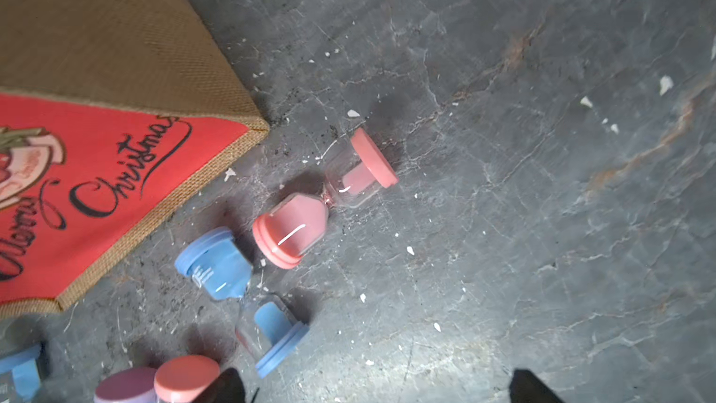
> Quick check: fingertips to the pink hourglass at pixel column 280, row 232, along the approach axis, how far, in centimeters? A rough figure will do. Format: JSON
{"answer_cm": 12}
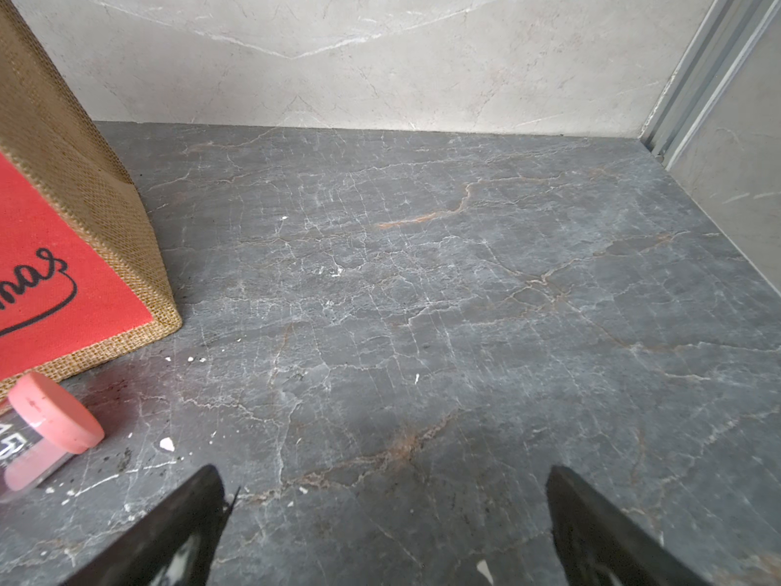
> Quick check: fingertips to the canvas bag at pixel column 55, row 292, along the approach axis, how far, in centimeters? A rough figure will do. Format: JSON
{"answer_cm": 9}
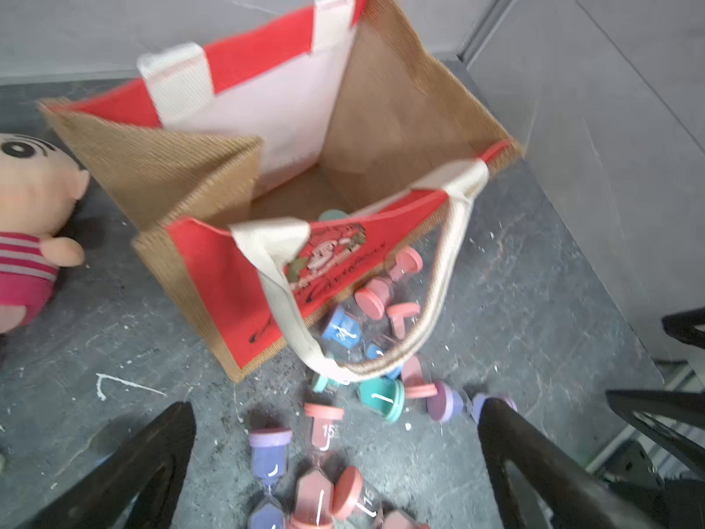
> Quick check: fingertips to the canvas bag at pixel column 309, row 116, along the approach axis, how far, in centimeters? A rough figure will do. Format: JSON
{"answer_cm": 28}
